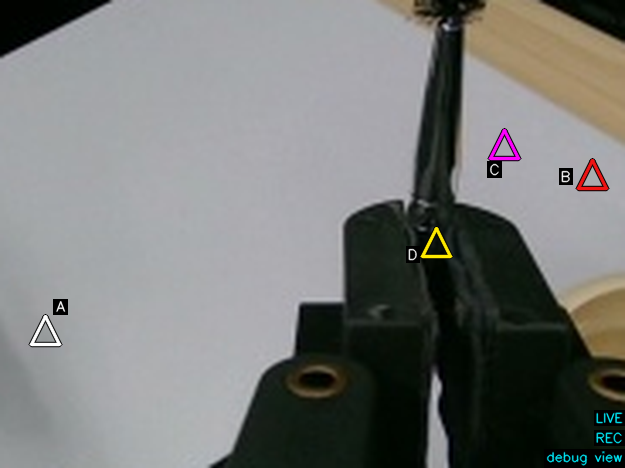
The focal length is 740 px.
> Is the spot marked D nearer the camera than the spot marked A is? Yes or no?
yes
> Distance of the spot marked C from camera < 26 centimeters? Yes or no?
no
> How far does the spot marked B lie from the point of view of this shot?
about 39.4 centimeters
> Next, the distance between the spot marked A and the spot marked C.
about 27.2 centimeters
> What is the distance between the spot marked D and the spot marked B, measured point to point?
about 32.5 centimeters
